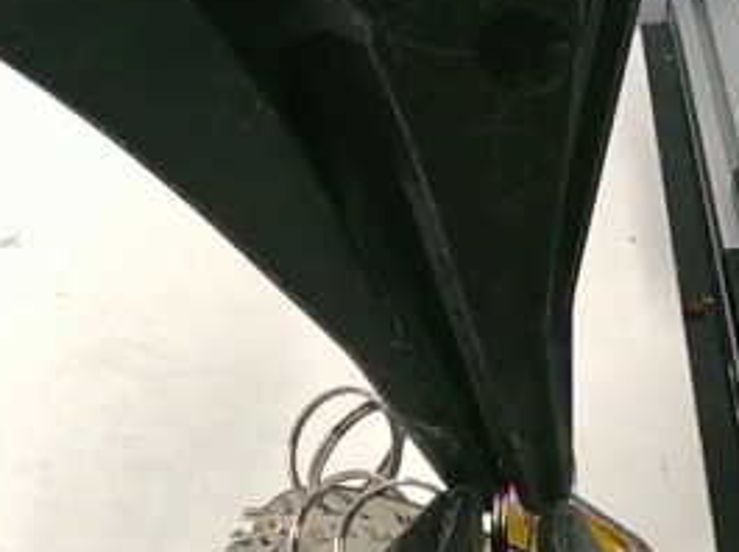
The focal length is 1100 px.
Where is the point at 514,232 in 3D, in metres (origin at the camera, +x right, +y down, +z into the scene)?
(0.014, -0.004, 0.108)

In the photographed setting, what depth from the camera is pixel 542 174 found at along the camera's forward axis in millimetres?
102

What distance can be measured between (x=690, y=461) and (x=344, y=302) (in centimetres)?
32.5

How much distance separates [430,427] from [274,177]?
0.04 m

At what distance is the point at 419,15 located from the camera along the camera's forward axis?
0.09m

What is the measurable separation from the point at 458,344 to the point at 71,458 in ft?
1.17

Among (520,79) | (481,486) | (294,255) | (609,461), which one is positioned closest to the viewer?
(520,79)

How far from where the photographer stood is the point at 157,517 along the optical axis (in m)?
0.43

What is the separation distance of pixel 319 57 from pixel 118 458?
1.218ft

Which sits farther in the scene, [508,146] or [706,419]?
[706,419]

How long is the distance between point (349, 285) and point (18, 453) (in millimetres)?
377

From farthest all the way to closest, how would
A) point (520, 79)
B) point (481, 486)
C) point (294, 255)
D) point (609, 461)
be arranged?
point (609, 461) → point (481, 486) → point (294, 255) → point (520, 79)

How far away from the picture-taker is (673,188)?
538 millimetres

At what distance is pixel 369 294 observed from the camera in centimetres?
11.8

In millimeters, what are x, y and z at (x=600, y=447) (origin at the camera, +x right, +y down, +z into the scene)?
(91, 67, 422)

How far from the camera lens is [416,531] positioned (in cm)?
12.5

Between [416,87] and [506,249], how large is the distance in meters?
0.02

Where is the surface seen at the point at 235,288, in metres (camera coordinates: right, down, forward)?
(-0.060, 0.007, 0.517)

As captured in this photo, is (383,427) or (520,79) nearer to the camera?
(520,79)

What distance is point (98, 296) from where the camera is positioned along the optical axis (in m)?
0.53

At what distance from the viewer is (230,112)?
0.10m

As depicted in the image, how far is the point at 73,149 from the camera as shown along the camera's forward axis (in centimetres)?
61.6

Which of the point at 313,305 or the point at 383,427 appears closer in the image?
the point at 313,305
